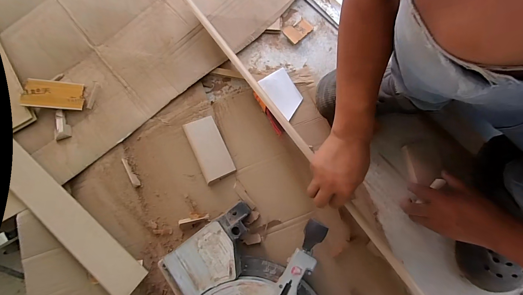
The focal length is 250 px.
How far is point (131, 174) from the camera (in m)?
0.536
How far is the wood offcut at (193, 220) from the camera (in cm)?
51.9
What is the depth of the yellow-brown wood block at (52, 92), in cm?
54.6
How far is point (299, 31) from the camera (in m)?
0.601
